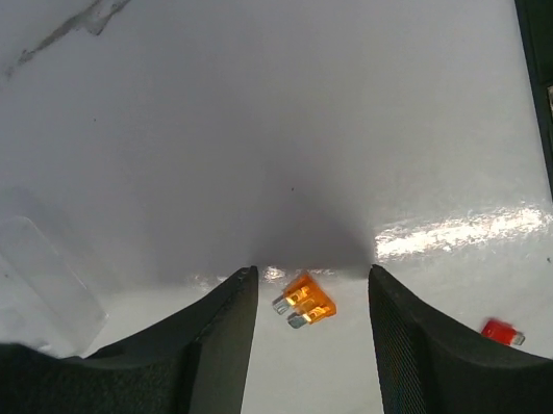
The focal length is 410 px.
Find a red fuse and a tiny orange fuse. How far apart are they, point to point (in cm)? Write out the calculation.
Red fuse: pixel (498, 330), depth ≈ 16.6 cm
Tiny orange fuse: pixel (302, 298), depth ≈ 15.5 cm
Offset in the image plane ≈ 8.1 cm
Depth offset = 16.6 − 15.5 = 1.1 cm
Total distance = √(offset in the image plane² + depth offset²) = √(8.1² + 1.1²) = 8.2 cm
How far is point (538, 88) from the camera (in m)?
0.127
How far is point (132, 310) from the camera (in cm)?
15.4
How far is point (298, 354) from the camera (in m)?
0.167
